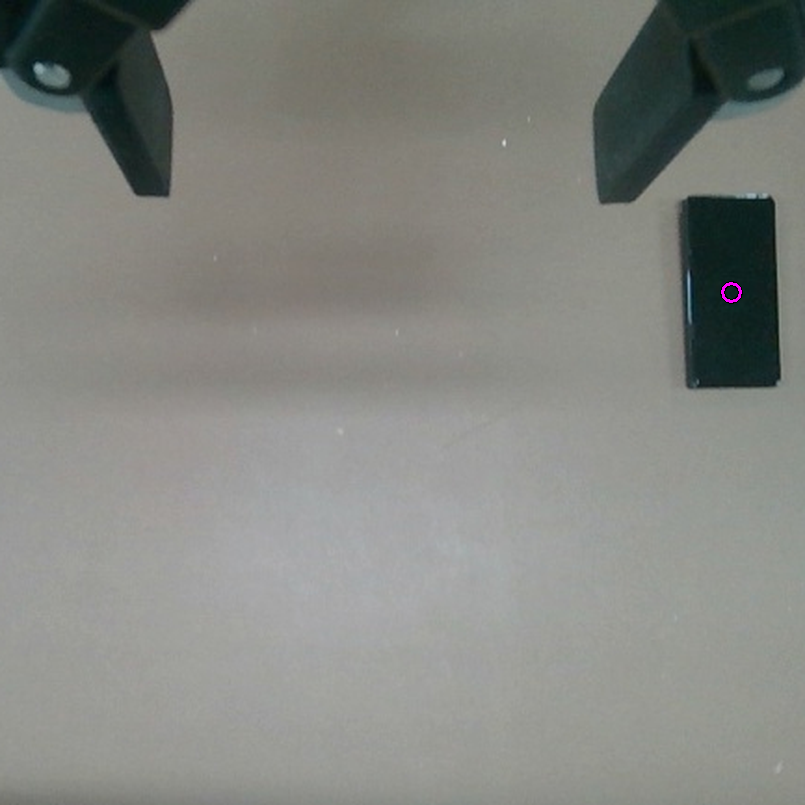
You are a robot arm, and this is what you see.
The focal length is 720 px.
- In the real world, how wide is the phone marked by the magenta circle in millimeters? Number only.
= 77
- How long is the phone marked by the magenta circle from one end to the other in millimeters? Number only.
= 158
